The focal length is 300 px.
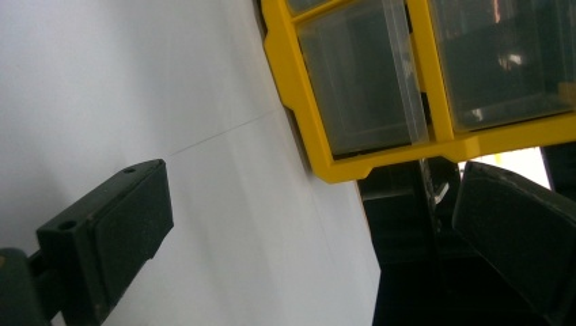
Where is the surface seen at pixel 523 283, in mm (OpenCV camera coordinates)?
(57, 29, 71)

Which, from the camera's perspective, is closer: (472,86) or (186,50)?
(186,50)

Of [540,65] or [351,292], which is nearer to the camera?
[540,65]

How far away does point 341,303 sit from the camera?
28.1cm

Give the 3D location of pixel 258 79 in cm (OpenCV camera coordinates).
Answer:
(-2.1, -6.2, 22.1)

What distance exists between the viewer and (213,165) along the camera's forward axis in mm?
159

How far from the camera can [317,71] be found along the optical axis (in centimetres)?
24.1

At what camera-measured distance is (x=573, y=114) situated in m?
0.183

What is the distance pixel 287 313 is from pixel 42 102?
6.87 inches

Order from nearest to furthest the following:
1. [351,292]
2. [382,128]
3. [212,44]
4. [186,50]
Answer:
[186,50], [212,44], [382,128], [351,292]

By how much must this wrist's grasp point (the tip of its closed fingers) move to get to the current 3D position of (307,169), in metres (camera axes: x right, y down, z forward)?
(0.010, -0.001, 0.158)

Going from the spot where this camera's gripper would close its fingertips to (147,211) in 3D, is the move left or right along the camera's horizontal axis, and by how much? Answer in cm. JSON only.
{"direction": "left", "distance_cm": 4.6}

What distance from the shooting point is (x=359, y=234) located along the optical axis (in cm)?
37.8

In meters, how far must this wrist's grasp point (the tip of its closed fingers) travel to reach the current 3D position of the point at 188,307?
0.078

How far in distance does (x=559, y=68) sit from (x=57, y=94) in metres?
0.263

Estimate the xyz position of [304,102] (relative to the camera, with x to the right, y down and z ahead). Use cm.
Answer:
(1.4, -4.9, 23.9)

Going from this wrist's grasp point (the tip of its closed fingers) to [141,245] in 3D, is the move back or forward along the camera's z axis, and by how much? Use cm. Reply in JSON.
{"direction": "back", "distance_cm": 3.7}

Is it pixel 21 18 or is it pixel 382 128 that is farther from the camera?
pixel 382 128

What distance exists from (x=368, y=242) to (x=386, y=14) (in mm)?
300

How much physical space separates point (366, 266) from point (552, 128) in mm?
254

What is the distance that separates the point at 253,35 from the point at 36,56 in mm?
156

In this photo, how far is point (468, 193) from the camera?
0.085 metres

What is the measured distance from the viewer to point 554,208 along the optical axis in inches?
2.52

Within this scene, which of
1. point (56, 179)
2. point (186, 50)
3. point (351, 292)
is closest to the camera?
point (56, 179)

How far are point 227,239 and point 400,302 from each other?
3.754 feet

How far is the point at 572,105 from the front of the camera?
0.608ft

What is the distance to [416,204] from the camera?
3.719ft
